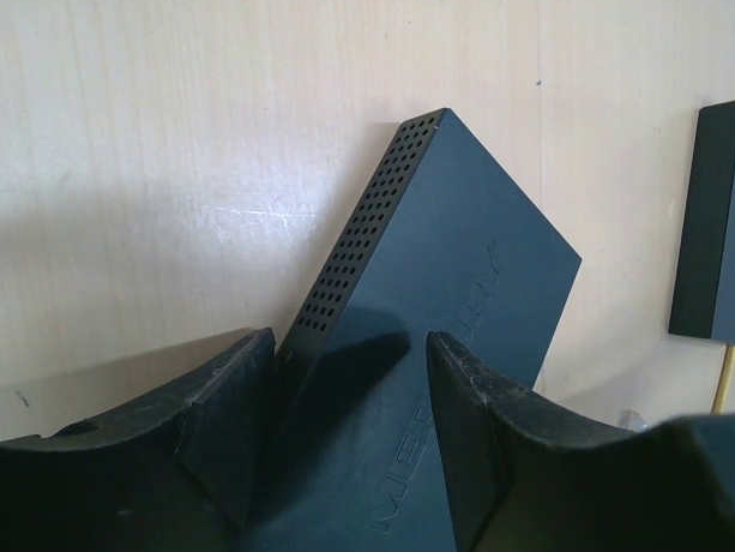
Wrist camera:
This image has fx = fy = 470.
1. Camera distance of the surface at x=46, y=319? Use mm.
roughly 116 mm
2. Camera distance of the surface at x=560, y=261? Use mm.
roughly 193 mm
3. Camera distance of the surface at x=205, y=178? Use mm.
roughly 137 mm
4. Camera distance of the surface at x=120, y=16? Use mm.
roughly 122 mm
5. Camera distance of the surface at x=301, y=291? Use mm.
roughly 156 mm
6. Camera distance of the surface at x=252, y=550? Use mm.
roughly 124 mm
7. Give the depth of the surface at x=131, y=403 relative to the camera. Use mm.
roughly 89 mm
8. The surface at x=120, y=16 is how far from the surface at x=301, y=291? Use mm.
roughly 90 mm
